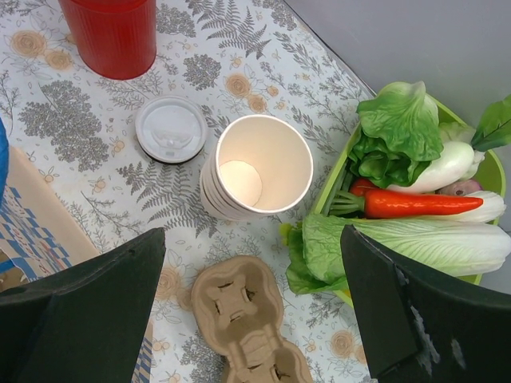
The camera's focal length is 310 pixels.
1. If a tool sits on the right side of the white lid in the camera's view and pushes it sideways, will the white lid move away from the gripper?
Yes.
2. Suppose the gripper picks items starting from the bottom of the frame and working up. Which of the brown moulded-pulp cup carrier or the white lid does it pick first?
The brown moulded-pulp cup carrier.
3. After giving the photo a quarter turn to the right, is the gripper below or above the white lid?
Below.
